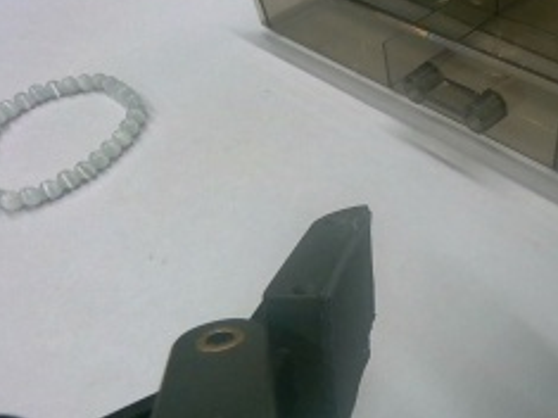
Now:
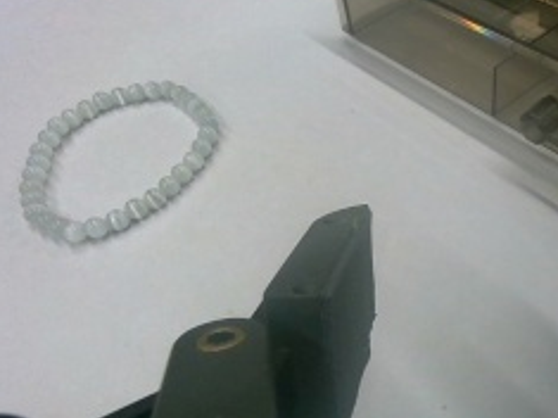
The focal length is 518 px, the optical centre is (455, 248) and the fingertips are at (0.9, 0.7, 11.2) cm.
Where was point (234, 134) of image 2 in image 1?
[160, 116]
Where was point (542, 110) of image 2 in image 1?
[419, 73]
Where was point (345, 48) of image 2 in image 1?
[264, 40]
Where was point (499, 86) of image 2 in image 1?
[390, 60]
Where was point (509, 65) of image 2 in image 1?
[396, 41]
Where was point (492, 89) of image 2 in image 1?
[385, 62]
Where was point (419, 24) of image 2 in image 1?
[331, 17]
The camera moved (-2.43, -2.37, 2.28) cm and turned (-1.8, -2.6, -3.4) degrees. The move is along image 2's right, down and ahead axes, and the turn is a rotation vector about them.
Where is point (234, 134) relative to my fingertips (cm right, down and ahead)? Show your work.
Same point in image 1: (160, 116)
Lens distortion: small
Corrected for the turn = (160, 116) rotated by (1.8, 2.6, 3.4) degrees = (197, 86)
Shift in y = 86 - 134 = -48 px
Pixels from centre = 86 - 248 = -162 px
Depth = (focal length * move down - pixels from centre * move ahead) / shift = (518 * (-2.37) - (-162) * 2.28) / (-48) = (-1227.66 - (-369.36)) / (-48) = -858.3 / (-48) = 17.9 cm
Right of the camera = (x - centre x) * depth / focal length = (234 - 455) * 17.9 / 518 = -7.6 cm
Down from the camera = (y - centre y) * depth / focal length = (134 - 248) * 17.9 / 518 = -3.9 cm
From the fingertips = (right, down, depth) - fingertips = (-7.6, -3.9, 17.9) - (0.9, 0.7, 11.2) = (-8.5, -4.6, 6.7) cm
Would closing now pinch that exact spot? no
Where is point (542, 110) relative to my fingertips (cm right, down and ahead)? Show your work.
Same point in image 1: (419, 73)
Lens distortion: small
Corrected for the turn = (419, 73) rotated by (1.8, 2.6, 3.4) degrees = (453, 54)
Shift in x = 453 - 542 = -89 px
Pixels from centre = 453 - 455 = -2 px
Depth = (focal length * move right - pixels from centre * move ahead) / shift = (518 * (-2.43) - (-2) * 2.28) / (-89) = (-1258.74 - (-4.56)) / (-89) = -1254.18 / (-89) = 14.1 cm
Right of the camera = (x - centre x) * depth / focal length = (542 - 455) * 14.1 / 518 = 2.4 cm
Down from the camera = (y - centre y) * depth / focal length = (110 - 248) * 14.1 / 518 = -3.8 cm
From the fingertips = (right, down, depth) - fingertips = (2.4, -3.8, 14.1) - (0.9, 0.7, 11.2) = (1.5, -4.5, 2.9) cm
Would closing now pinch that exact spot? no
